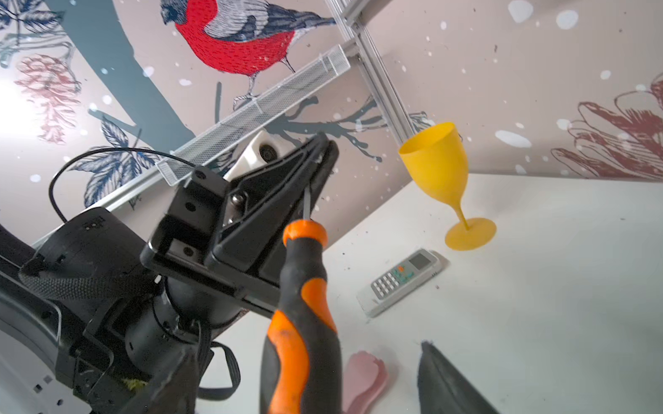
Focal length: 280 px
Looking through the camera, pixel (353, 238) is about 67 centimeters away.
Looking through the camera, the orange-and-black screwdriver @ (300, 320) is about 9 centimeters away.
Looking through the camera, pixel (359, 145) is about 77 centimeters away.
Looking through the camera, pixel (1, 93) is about 50 centimeters away.
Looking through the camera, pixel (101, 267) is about 18 centimeters away.
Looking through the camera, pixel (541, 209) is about 43 centimeters away.
